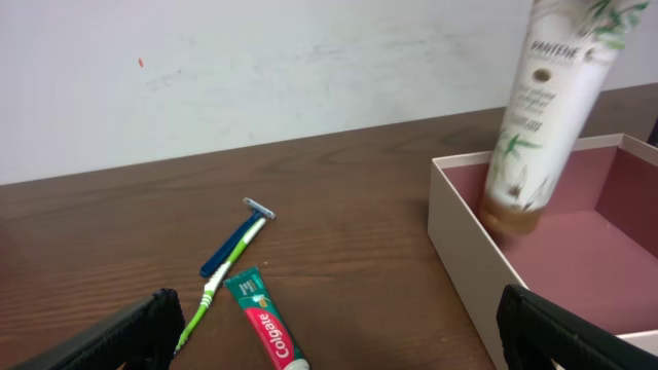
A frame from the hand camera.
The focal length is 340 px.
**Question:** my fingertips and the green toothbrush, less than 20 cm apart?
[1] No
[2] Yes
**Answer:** 1

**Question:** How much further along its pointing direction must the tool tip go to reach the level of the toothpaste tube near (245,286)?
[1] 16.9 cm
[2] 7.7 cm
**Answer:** 1

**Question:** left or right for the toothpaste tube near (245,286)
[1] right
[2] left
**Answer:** 2

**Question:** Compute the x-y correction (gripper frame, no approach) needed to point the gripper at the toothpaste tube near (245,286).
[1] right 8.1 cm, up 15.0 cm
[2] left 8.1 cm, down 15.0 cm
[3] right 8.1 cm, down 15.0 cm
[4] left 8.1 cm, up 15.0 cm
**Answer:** 2

